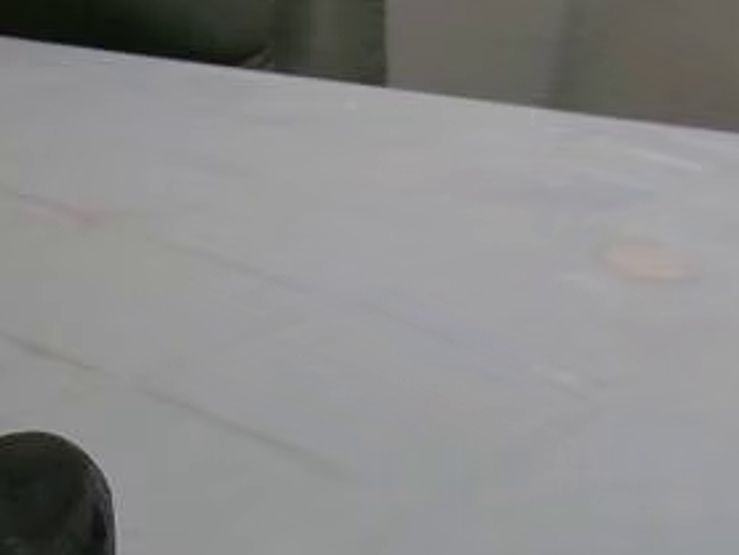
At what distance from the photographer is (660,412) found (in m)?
0.39

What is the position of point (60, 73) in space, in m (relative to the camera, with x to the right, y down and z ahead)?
(-0.209, -0.137, 0.751)

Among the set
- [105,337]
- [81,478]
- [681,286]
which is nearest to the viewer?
[81,478]

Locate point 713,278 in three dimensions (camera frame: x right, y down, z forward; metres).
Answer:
(0.174, 0.001, 0.549)

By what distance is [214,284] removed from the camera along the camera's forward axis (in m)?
0.43

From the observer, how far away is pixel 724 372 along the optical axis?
0.43 meters

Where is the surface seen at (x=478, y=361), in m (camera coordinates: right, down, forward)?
(0.041, 0.032, 0.405)

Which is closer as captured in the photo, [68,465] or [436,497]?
[68,465]

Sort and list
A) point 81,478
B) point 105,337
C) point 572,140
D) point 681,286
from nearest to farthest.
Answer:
point 81,478
point 105,337
point 681,286
point 572,140

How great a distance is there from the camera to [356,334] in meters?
0.41

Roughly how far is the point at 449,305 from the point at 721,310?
0.14 metres

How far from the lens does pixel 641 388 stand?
404mm

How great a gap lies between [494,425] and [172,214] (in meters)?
0.21

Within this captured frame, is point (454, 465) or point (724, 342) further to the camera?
point (724, 342)

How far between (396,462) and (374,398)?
0.138 feet

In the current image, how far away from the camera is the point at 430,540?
0.29 meters

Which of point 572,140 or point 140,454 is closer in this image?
point 140,454

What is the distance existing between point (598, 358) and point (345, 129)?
358 millimetres

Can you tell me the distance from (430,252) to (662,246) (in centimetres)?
14.8

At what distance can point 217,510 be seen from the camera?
28.5 centimetres

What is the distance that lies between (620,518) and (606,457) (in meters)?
0.04

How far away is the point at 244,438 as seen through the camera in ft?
1.06

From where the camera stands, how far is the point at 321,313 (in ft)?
1.39
